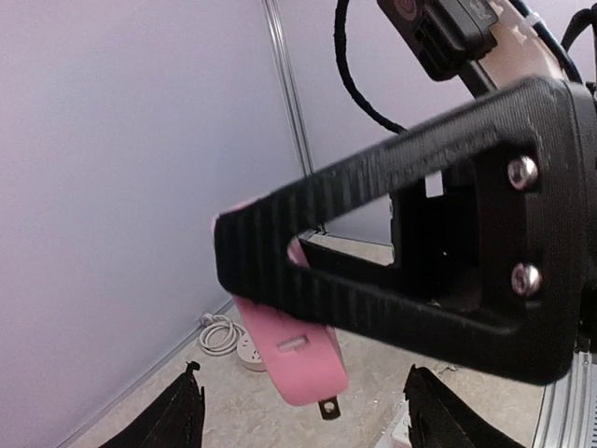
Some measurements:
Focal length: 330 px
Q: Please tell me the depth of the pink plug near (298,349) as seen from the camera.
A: About 77 millimetres.
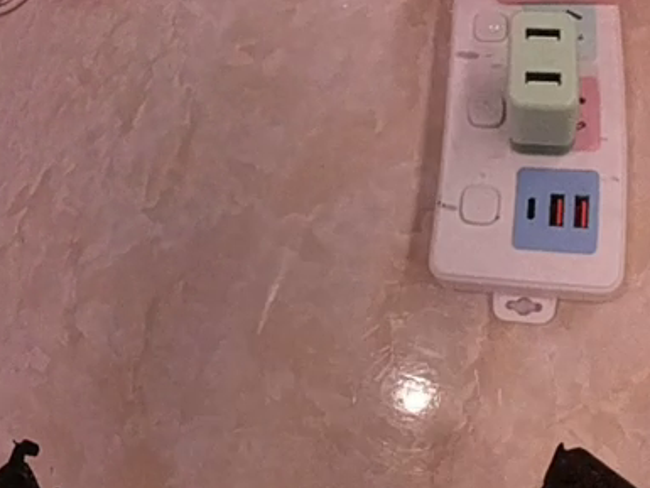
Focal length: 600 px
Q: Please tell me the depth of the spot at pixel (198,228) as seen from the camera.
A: About 314 millimetres.
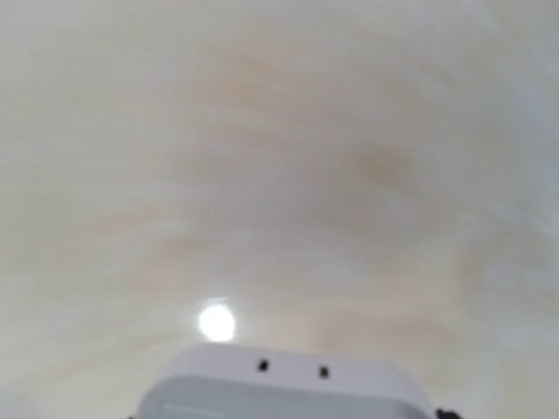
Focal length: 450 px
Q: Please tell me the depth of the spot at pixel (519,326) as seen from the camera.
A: About 172 millimetres.
